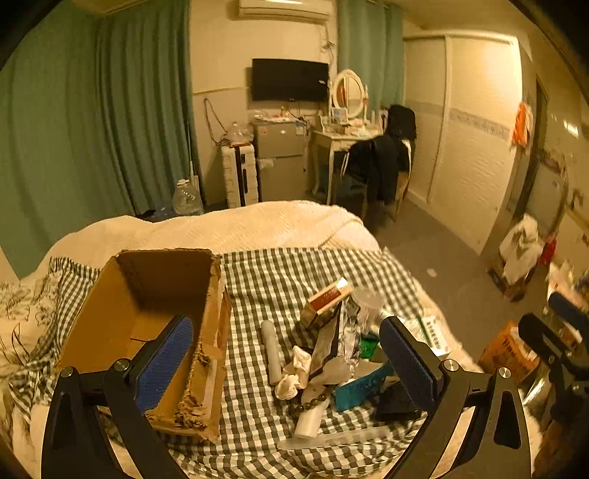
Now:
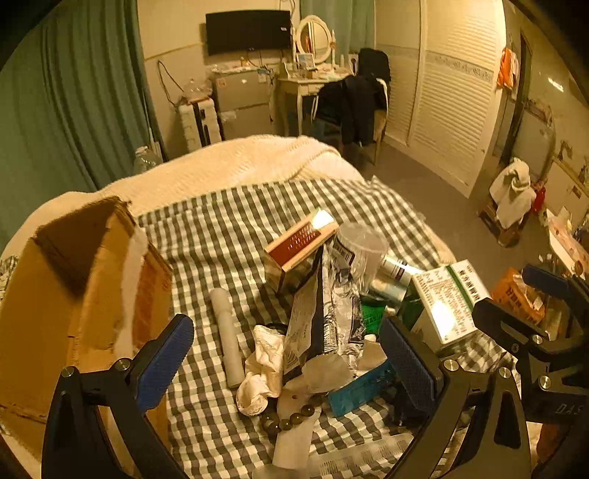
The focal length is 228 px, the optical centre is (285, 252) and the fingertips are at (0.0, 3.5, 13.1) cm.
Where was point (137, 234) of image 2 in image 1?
[221, 278]
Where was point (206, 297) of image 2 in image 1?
[257, 325]
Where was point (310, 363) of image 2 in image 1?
[329, 363]
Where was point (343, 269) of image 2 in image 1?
[352, 316]
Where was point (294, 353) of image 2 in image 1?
[318, 360]
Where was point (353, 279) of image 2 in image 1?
[358, 323]
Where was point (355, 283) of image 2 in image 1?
[359, 325]
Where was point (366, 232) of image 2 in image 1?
[371, 293]
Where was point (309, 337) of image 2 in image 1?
[329, 349]
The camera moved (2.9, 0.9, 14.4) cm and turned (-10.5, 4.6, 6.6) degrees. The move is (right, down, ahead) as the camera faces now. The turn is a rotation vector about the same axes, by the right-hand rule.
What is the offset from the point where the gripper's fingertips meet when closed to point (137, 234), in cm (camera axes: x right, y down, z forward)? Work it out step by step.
Match in image 1: (221, 278)
Lens distortion: too large to triangulate
Estimated depth: about 20.8 cm
Right of the camera: about -15.9 cm
Down from the camera: about -1.9 cm
From the fingertips = (right, down, depth) - fingertips = (-15.9, -1.9, 20.8) - (0.0, 3.5, 13.1) = (-15.9, -5.4, 7.7) cm
Between the fingers? no
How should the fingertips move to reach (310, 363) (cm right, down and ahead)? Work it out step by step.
Match in image 1: (329, 363)
Lens distortion: too large to triangulate
Estimated depth: about 14.1 cm
Right of the camera: about 1.7 cm
Down from the camera: about 7.5 cm
From the fingertips = (right, down, depth) - fingertips = (1.7, 7.5, 14.1) - (0.0, 3.5, 13.1) = (1.7, 4.0, 1.0) cm
Between the fingers? no
